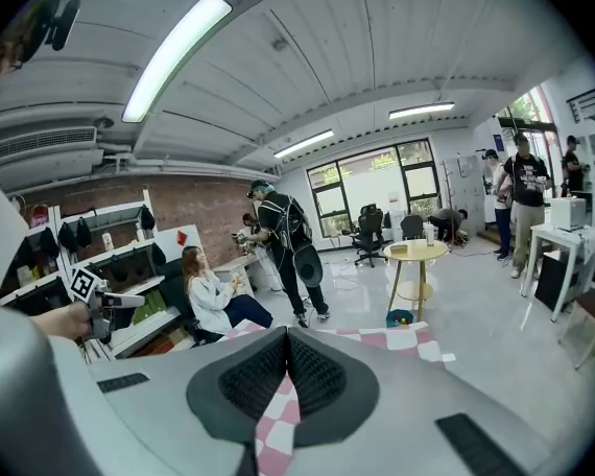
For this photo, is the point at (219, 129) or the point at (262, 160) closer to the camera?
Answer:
point at (219, 129)
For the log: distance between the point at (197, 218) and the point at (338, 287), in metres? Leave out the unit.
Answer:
3.17
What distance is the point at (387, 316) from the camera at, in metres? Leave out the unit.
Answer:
1.33
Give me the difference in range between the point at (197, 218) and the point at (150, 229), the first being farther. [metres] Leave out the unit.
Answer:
1.45
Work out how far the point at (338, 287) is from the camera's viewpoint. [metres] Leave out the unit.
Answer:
2.89
